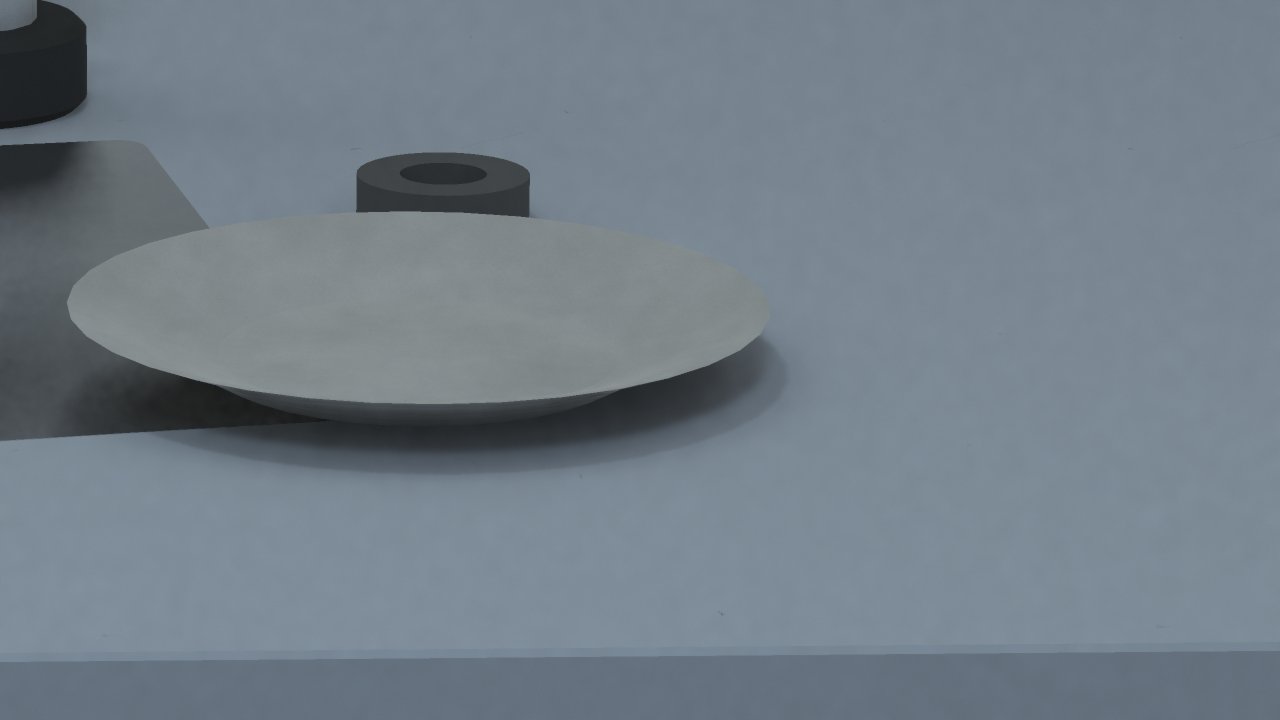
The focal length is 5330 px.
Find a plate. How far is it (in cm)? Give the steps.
Position in the image: (418, 313)
Opposite edges: (71, 318), (768, 318)
Size in the image = 768 - 71 = 697 px
Actual size: about 22.9 cm
Distance = focal length * actual size / size in the image = 5330 * 22.9 / 697 = 175.1 cm
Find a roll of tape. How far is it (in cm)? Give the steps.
Position in the image: (443, 184)
Opposite edges: (356, 181), (529, 186)
Size in the image = sqrt((529 - 356)^2 + (186 - 181)^2) = 173 px
Actual size: about 6.3 cm
Distance = focal length * actual size / size in the image = 5330 * 6.3 / 173 = 194.1 cm
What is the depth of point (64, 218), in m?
1.95
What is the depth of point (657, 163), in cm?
204.8
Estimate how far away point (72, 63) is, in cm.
209.2
